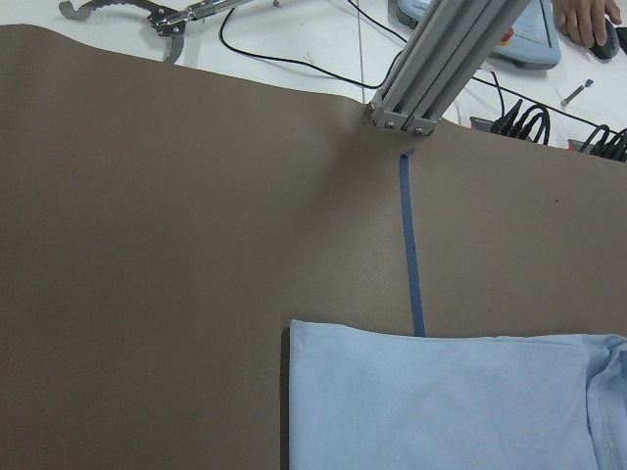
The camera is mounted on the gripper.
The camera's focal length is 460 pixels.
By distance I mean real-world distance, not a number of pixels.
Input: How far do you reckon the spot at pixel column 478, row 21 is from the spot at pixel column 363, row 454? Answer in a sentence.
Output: The vector from the spot at pixel column 478, row 21 to the spot at pixel column 363, row 454 has a length of 345 millimetres.
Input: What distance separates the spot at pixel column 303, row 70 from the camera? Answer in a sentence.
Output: The spot at pixel column 303, row 70 sits 632 millimetres from the camera.
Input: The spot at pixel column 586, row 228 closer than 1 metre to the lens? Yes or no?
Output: Yes.
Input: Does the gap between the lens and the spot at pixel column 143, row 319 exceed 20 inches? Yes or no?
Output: No.
